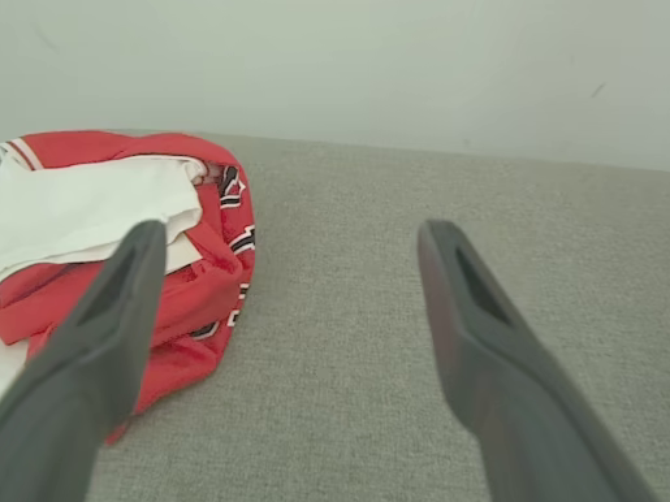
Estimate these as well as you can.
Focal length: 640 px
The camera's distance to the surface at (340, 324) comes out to 32.4 centimetres.
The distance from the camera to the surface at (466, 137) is 67.0 centimetres.
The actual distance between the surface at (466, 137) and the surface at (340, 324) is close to 40.2 centimetres.
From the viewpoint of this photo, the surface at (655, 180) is 47.6 centimetres away.
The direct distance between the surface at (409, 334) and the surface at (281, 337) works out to 6.2 centimetres.
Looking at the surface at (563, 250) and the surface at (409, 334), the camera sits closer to the surface at (409, 334).
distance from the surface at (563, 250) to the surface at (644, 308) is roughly 5.6 centimetres
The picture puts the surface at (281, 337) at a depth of 31.7 centimetres.
